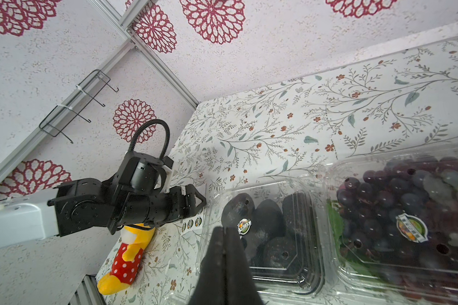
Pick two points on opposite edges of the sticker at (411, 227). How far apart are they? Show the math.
Real size ≈ 2.2 cm
Edge pixels: (408, 239), (416, 216)
Size in pixels = sqrt((416 - 408)^2 + (239 - 216)^2) = 24 px
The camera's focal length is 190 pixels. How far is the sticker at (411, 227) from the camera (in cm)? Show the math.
Depth = focal length * real size / size in pixels = 190 * 2.2 / 24 = 17.4 cm
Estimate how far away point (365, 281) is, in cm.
20.3
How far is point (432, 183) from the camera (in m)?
0.206
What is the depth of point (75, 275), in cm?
63.6
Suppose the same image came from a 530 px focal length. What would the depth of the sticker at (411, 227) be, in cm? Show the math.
Depth = focal length * real size / size in pixels = 530 * 2.2 / 24 = 48.6 cm
